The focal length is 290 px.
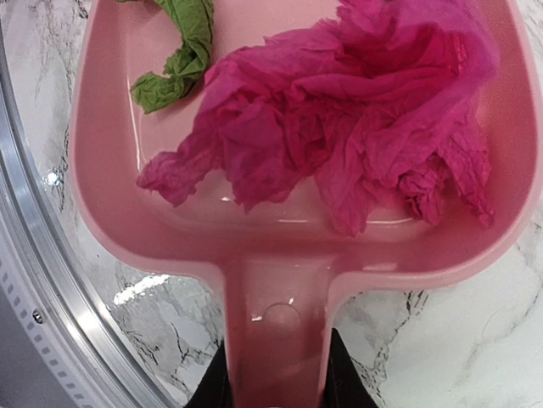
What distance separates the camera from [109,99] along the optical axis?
9.3 centimetres

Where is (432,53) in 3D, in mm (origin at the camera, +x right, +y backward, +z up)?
(44, -62, 39)

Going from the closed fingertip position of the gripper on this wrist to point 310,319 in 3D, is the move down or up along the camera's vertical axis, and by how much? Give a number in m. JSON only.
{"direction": "up", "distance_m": 0.024}

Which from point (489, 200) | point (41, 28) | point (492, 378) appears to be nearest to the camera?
point (489, 200)

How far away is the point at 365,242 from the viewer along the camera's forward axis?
0.086m

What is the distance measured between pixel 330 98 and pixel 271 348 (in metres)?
0.064

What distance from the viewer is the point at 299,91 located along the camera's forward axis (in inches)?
2.68

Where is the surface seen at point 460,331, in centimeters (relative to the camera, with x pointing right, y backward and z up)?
(7.4, -8.7, -4.9)

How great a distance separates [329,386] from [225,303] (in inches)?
1.53

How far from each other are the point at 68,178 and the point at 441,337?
0.576ft

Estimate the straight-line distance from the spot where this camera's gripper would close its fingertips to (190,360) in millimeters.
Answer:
46

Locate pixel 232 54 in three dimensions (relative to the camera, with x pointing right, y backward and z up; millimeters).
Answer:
(-8, -64, 35)

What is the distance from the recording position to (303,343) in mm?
66

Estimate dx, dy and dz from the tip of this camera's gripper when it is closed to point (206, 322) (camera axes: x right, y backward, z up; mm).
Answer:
(-25, -17, 3)

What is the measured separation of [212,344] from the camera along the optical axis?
112 millimetres

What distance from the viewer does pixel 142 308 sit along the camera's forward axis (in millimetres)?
119

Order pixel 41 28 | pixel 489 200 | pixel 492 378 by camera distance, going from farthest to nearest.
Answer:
pixel 41 28 > pixel 492 378 > pixel 489 200

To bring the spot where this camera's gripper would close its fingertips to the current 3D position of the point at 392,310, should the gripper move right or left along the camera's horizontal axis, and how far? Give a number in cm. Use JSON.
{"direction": "right", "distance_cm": 4.4}

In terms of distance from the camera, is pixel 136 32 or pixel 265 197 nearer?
pixel 265 197

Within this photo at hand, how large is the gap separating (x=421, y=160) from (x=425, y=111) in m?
0.012

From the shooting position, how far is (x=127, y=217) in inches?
3.52

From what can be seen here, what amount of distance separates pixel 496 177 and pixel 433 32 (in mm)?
43

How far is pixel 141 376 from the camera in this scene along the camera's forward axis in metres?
0.130

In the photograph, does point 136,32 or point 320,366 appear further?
point 136,32

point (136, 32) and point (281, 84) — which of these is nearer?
point (281, 84)

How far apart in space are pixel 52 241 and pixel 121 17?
0.392 ft

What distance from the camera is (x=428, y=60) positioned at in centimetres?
6.3
